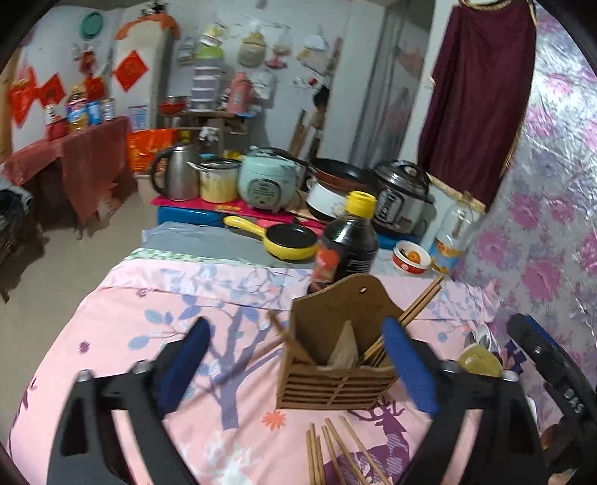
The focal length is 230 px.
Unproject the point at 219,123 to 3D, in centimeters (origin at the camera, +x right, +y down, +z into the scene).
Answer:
(-65.2, -99.3, 167.5)

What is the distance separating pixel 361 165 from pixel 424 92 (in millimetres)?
1257

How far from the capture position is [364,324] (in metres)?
0.267

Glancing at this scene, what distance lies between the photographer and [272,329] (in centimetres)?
38.8

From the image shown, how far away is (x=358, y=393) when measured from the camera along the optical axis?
247mm

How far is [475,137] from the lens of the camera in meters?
0.601

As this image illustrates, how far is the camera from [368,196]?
0.873 ft

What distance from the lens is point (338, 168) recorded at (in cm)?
91.3

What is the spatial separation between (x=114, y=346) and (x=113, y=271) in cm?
21.8

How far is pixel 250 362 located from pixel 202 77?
2.048 meters

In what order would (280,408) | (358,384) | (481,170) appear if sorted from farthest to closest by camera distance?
(481,170) → (280,408) → (358,384)

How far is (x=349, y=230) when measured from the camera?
0.271 meters

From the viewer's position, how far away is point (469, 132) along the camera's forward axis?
628 millimetres

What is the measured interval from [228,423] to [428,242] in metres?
0.958

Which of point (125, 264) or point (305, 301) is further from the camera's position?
point (125, 264)

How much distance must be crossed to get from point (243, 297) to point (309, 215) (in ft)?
1.652

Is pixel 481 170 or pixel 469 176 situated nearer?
pixel 481 170

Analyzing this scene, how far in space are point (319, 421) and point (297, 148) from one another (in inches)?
88.53

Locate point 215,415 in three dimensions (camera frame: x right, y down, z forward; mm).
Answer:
(-110, 224, 229)

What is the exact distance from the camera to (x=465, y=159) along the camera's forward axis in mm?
664

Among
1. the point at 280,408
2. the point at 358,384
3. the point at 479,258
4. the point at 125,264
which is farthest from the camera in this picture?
the point at 479,258

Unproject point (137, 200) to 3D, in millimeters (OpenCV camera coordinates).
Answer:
(-1430, -394, 1705)

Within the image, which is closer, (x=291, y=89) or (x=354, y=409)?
(x=354, y=409)
